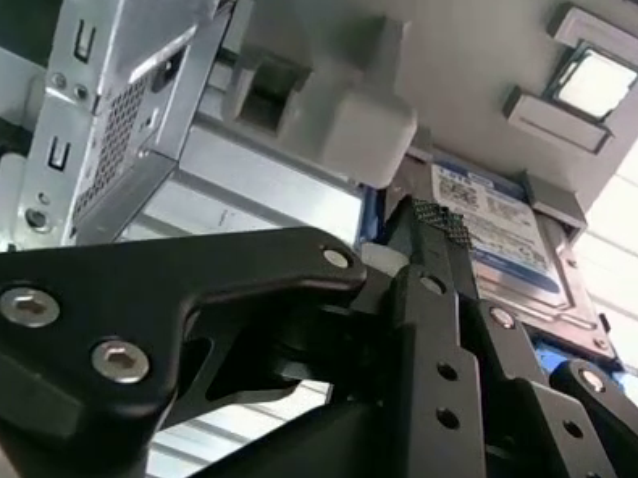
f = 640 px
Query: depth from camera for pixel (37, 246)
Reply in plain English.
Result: Estimated at 0.227 m.
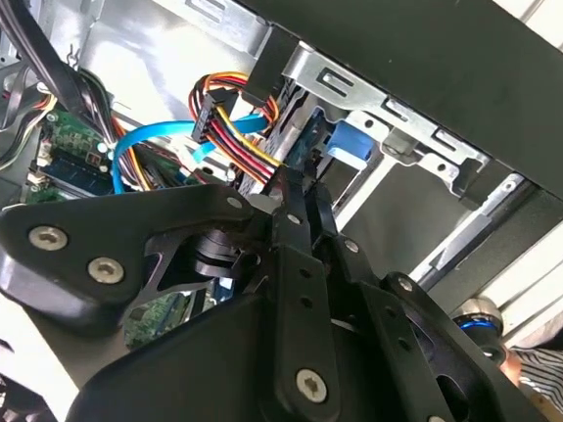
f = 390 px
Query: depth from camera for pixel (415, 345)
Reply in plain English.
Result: Estimated at 0.087 m.
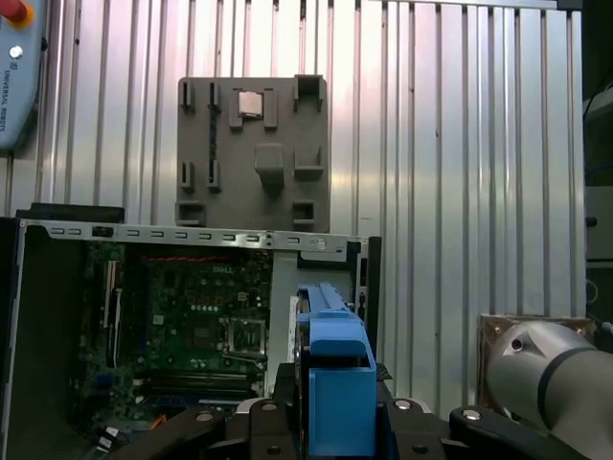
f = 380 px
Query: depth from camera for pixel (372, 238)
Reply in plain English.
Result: Estimated at 0.362 m.
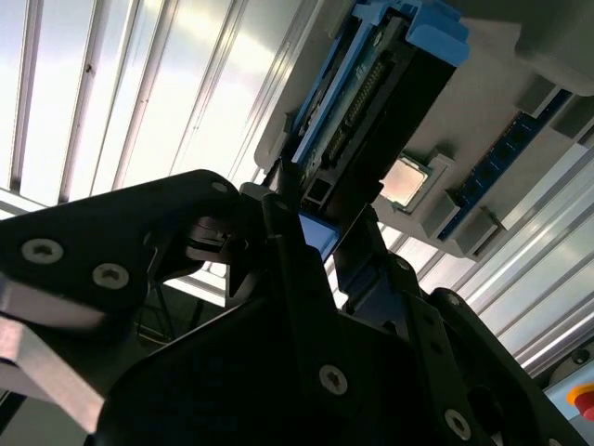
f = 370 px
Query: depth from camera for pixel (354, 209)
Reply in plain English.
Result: Estimated at 0.128 m.
